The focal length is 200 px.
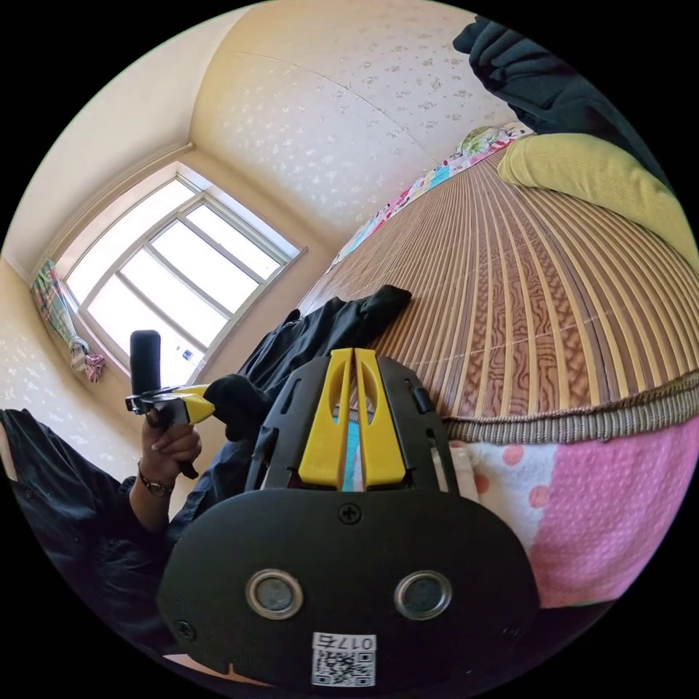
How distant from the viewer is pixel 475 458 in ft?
0.298

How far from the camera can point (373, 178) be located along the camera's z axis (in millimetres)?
1442

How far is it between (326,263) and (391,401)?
2.497 m

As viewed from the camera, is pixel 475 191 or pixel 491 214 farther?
pixel 475 191

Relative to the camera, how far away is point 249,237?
2.088m

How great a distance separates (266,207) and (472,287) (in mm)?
2739

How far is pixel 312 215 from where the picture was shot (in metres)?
2.057

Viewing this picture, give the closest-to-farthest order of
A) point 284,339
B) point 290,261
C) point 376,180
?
point 284,339 → point 376,180 → point 290,261

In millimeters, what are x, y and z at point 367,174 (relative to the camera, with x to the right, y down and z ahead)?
(187, -1669, 1431)

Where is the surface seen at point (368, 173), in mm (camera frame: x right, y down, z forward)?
(194, -1674, 1425)

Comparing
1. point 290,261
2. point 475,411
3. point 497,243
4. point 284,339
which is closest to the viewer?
point 475,411

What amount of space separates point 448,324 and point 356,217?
2.227 metres

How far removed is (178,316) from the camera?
1.592m

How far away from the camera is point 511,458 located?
7.4cm

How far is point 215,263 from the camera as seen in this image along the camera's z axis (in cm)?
185.1

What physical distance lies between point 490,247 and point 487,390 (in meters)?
0.192

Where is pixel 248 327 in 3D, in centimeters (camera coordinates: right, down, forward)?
(-95.9, -28.7, 185.2)

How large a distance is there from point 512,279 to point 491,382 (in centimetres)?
10.4

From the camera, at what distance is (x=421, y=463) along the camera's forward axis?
0.061 metres

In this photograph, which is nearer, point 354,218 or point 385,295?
point 385,295

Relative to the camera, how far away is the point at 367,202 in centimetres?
169.0

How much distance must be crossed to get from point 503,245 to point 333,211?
230.8 cm

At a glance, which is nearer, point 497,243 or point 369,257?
point 497,243
